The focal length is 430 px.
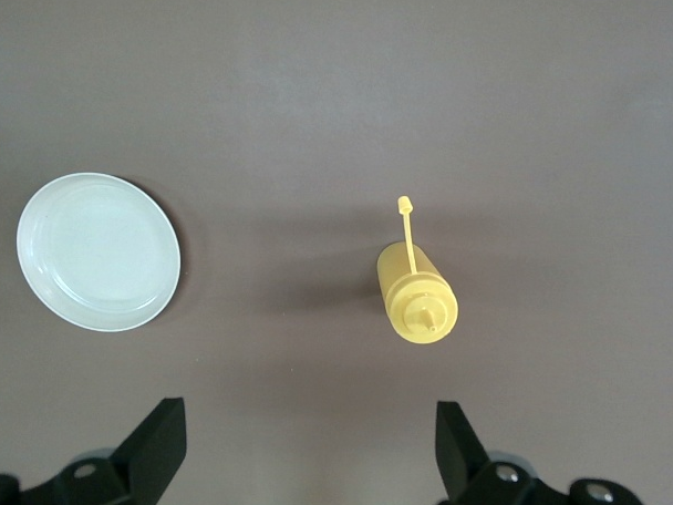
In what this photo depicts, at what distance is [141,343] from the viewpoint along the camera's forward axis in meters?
0.57

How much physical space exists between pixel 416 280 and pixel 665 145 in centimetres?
37.5

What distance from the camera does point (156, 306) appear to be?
541 millimetres

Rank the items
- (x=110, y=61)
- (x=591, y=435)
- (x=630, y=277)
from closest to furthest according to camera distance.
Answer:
(x=110, y=61) → (x=630, y=277) → (x=591, y=435)

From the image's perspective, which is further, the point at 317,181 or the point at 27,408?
the point at 27,408

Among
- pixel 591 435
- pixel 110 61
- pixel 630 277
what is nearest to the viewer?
pixel 110 61

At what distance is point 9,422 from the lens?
604 millimetres

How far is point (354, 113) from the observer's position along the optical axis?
0.50 meters

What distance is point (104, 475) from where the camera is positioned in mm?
106

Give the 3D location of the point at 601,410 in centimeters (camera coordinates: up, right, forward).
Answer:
(-21.8, 36.7, 58.1)

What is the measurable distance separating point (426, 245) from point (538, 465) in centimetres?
36.8

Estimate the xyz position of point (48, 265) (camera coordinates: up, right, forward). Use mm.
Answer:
(-16, -363, 540)

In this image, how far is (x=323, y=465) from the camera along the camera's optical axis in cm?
61.0

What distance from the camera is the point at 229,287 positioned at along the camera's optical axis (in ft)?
1.81

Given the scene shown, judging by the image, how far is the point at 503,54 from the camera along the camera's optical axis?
1.580 feet

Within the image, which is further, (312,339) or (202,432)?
(202,432)

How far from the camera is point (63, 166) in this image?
522 mm

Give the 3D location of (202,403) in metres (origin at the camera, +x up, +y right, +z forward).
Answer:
(-0.209, -0.186, 0.590)

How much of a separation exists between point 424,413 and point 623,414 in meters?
0.28

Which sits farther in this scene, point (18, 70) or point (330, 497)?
point (330, 497)

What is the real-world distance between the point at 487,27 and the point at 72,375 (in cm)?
68.7

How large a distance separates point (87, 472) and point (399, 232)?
45.5 cm

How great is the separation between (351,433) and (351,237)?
0.28 meters
